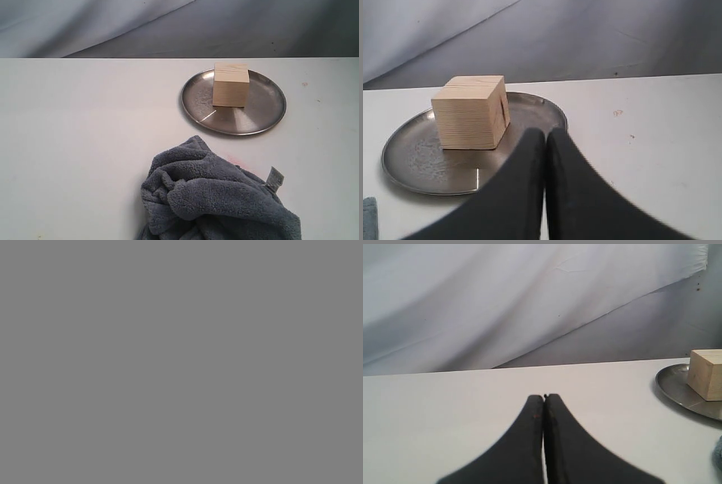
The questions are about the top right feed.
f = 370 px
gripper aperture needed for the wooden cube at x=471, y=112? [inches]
4.4 inches.
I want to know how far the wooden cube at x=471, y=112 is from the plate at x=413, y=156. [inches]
4.2 inches.
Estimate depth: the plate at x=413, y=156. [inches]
20.1 inches.
